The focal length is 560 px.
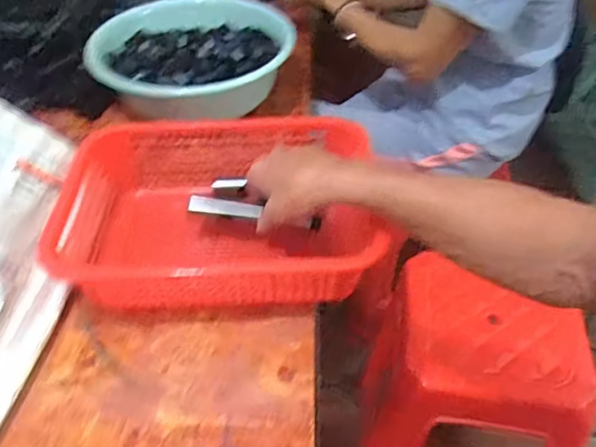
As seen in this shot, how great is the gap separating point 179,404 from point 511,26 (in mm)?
716

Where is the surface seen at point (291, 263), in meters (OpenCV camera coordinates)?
(-0.006, 0.037, 0.527)

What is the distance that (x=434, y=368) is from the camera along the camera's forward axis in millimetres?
797

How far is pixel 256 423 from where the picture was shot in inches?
19.52

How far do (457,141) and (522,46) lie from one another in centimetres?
17.6

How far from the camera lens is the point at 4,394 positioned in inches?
19.85

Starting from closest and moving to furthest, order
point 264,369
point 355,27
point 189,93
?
point 264,369 < point 189,93 < point 355,27

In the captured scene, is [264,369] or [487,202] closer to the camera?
[487,202]

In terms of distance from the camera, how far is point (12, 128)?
62.3 cm

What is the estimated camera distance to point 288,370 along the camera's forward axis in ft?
1.749

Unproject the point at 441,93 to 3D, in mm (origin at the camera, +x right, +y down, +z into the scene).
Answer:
(242, -218, 944)

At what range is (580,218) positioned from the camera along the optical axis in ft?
1.479

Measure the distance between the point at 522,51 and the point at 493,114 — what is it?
107 mm

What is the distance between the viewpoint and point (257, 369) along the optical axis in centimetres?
53.3

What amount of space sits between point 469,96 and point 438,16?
16.6cm

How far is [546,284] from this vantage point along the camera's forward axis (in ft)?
1.526

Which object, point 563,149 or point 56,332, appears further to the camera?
point 563,149

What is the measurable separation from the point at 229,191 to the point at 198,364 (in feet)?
0.801

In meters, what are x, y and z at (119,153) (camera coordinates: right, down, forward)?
(-0.215, -0.084, 0.676)

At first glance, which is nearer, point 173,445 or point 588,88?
point 173,445

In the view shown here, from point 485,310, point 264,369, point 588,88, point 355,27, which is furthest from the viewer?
point 588,88

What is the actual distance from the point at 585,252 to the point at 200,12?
72.0 centimetres

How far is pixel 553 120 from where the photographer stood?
5.323ft
